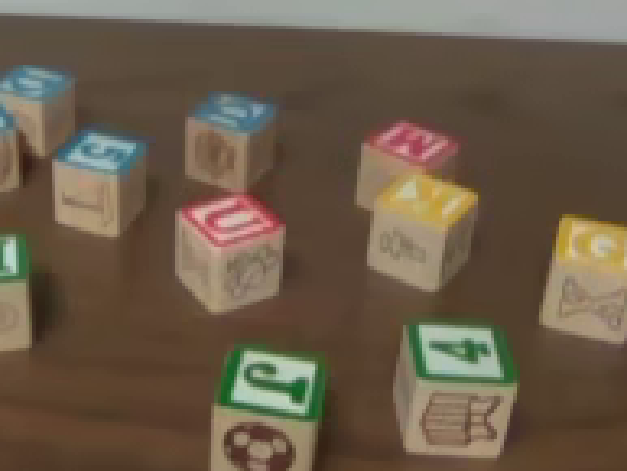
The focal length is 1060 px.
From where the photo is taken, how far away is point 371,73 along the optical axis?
22.72 inches

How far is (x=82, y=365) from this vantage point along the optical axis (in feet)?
1.19

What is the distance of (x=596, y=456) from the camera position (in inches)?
13.98

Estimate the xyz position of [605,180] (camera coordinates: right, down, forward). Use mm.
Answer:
(128, -26, 503)

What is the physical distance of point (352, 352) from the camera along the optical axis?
0.38 metres

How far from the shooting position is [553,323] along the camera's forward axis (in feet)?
1.33

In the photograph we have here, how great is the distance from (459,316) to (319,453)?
0.299 ft

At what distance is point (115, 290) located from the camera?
398 mm

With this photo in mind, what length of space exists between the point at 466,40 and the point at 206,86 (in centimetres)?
16.4

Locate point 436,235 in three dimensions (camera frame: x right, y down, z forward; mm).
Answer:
(43, -1, 405)

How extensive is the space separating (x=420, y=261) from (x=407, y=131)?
6.9cm

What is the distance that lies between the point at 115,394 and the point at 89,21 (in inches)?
12.66

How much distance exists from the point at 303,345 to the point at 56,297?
9.4 centimetres

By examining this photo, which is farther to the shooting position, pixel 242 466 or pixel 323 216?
pixel 323 216

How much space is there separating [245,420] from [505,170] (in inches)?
9.09

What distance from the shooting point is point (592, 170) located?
50.7 centimetres

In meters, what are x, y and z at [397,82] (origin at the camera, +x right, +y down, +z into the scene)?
(0.042, -0.081, 0.568)

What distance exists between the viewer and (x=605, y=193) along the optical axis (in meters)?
0.49

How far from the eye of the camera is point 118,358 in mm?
367
